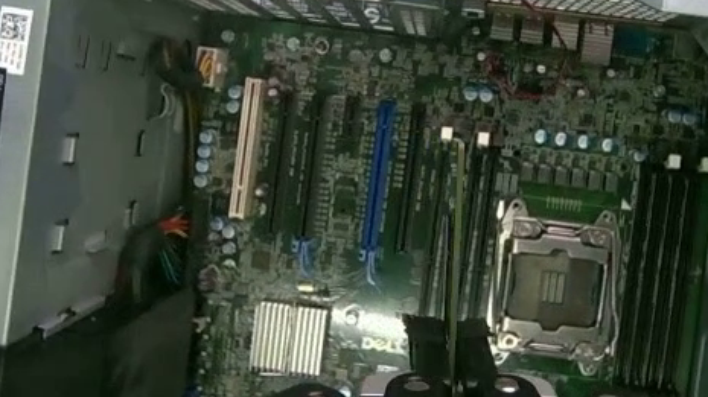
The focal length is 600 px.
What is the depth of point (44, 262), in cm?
25.0
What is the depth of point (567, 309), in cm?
36.8
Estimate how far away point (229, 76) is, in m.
0.378
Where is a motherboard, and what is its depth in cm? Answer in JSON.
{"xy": [503, 175], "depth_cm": 37.3}
